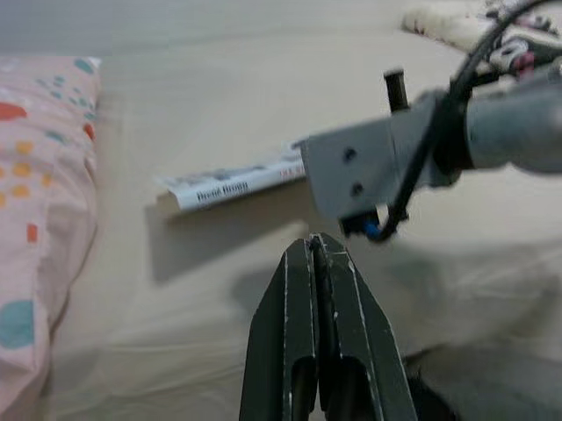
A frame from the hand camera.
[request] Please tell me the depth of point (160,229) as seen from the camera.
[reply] 33.5 cm
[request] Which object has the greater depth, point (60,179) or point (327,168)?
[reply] point (60,179)
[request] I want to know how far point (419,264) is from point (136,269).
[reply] 23.7 cm
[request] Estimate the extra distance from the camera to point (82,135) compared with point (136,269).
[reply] 11.8 cm
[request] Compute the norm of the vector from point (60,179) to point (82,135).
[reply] 11.9 cm
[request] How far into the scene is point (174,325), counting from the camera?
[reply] 26.9 cm
